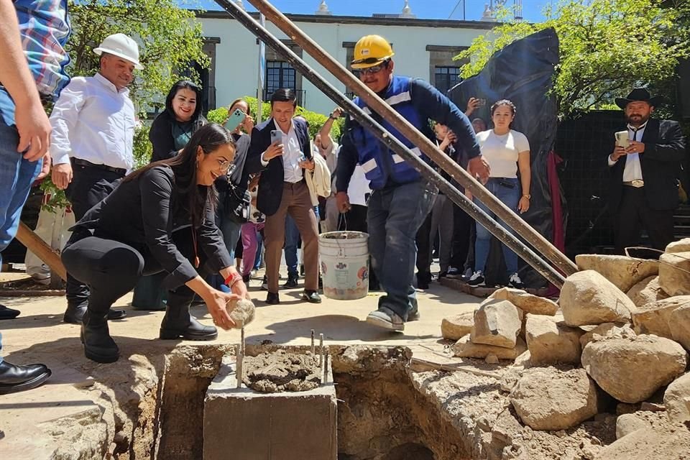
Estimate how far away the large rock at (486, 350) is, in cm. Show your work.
Opposite edges: (452, 345), (526, 349)
Physical span ≈ 37.4 cm
Span in the image = √((526 − 452)² + (349 − 345)²) = 74 px
Focal length ≈ 540 px
Distance = focal length × physical span ÷ span in the image = 540 × 37.4 ÷ 74 = 272.9 cm
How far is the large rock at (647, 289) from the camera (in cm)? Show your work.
Opposite edges: (626, 294), (658, 277)
Physical span ≈ 16.8 cm
Span in the image = √((658 − 626)² + (294 − 277)²) = 36 px
Distance = focal length × physical span ÷ span in the image = 540 × 16.8 ÷ 36 = 252.0 cm
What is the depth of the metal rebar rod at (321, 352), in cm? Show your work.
Opposite edges: (321, 333), (321, 367)
Physical span ≈ 17.8 cm
Span in the image = 367 − 333 = 34 px
Distance = focal length × physical span ÷ span in the image = 540 × 17.8 ÷ 34 = 282.7 cm
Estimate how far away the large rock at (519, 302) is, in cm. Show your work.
Opposite edges: (493, 293), (556, 313)
Physical span ≈ 35.4 cm
Span in the image = √((556 − 493)² + (313 − 293)²) = 66 px
Distance = focal length × physical span ÷ span in the image = 540 × 35.4 ÷ 66 = 289.6 cm
